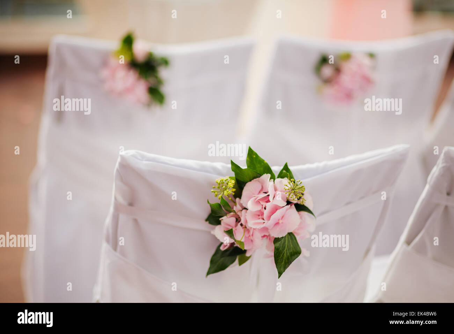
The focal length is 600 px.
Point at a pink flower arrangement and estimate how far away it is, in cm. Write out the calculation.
Position in the image: (259, 214)
Edges: (207, 274), (291, 172)
Size in pixels = √((291 − 207)² + (274 − 172)²) = 132 px
Physical size ≈ 18.9 cm
Distance = focal length × physical size ÷ size in pixels = 600 × 18.9 ÷ 132 = 85.9 cm
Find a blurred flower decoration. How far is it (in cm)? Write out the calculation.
Position in the image: (134, 72)
Edges: (121, 41), (151, 102)
Size in pixels = √((151 − 121)² + (102 − 41)²) = 68 px
Physical size ≈ 16.5 cm
Distance = focal length × physical size ÷ size in pixels = 600 × 16.5 ÷ 68 = 145.6 cm
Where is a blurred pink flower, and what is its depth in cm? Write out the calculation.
Position in the image: (350, 79)
Edges: (328, 101), (371, 58)
Size in pixels = √((371 − 328)² + (101 − 58)²) = 61 px
Physical size ≈ 15.4 cm
Distance = focal length × physical size ÷ size in pixels = 600 × 15.4 ÷ 61 = 151.5 cm
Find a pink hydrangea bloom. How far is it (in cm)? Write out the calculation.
Position in the image: (264, 217)
Edges: (211, 232), (311, 203)
Size in pixels = √((311 − 211)² + (232 − 203)²) = 104 px
Physical size ≈ 14.8 cm
Distance = focal length × physical size ÷ size in pixels = 600 × 14.8 ÷ 104 = 85.4 cm
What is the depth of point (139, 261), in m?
0.914
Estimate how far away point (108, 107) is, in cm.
144.2
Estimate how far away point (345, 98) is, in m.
1.562
